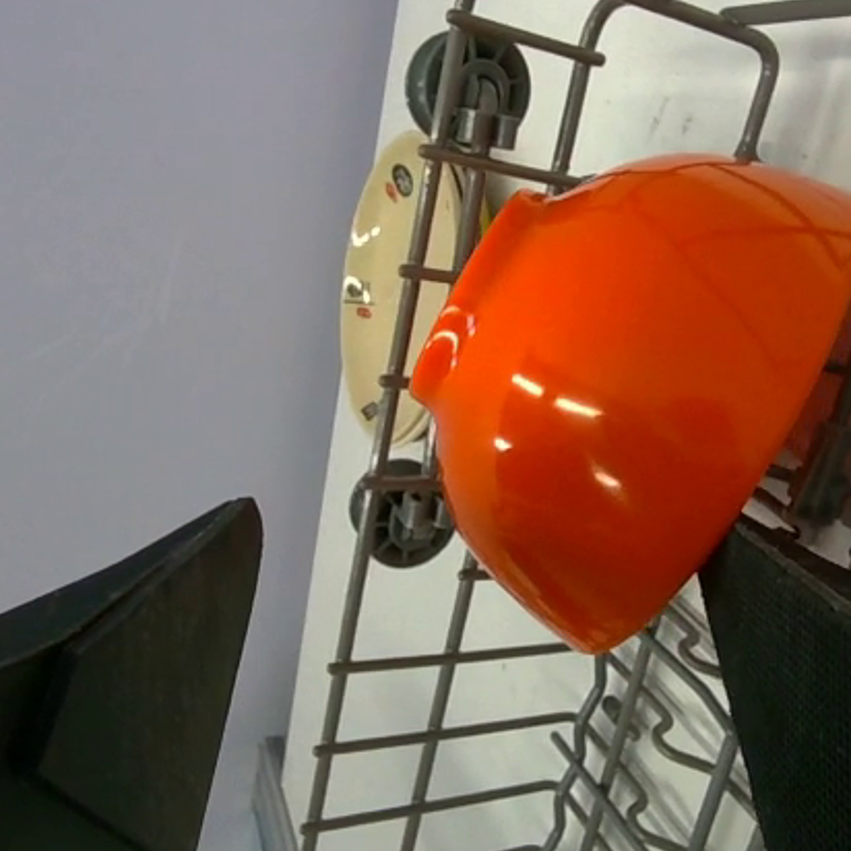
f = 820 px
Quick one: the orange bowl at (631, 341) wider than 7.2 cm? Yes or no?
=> No
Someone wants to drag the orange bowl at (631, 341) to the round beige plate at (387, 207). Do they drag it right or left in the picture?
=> Left
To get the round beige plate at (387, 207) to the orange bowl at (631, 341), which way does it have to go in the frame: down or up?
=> Down
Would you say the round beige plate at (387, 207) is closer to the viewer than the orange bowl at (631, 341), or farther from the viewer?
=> Farther
